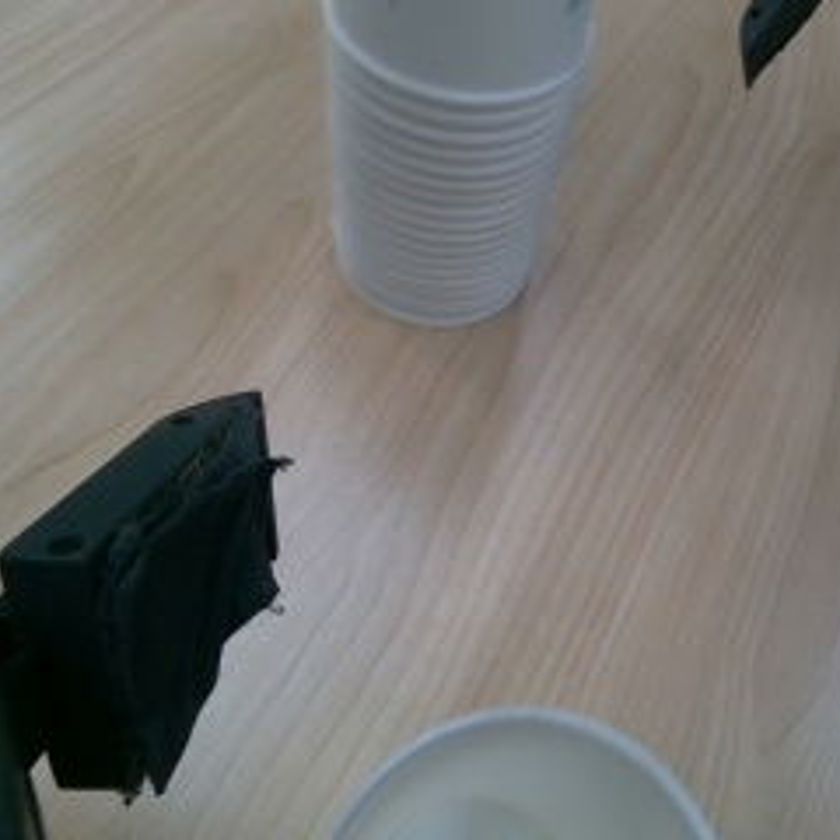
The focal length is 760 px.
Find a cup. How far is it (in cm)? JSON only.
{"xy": [456, 71], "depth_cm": 18.4}
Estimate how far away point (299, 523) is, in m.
0.225
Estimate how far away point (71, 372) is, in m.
0.237
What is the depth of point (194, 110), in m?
0.302
